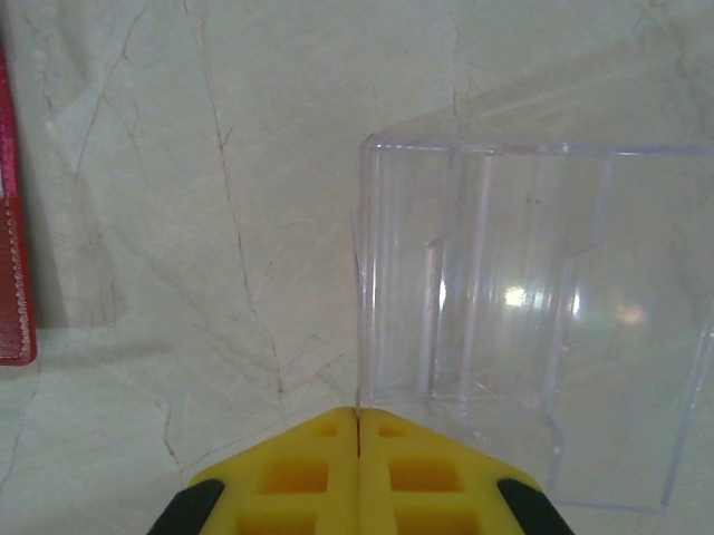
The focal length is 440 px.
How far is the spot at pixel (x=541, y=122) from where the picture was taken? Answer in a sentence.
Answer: I'd estimate 152 mm.
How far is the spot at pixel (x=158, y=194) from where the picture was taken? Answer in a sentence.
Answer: I'd estimate 150 mm.
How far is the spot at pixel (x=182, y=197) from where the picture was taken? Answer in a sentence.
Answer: I'd estimate 151 mm.
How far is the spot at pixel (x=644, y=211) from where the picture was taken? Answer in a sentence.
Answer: I'd estimate 165 mm.
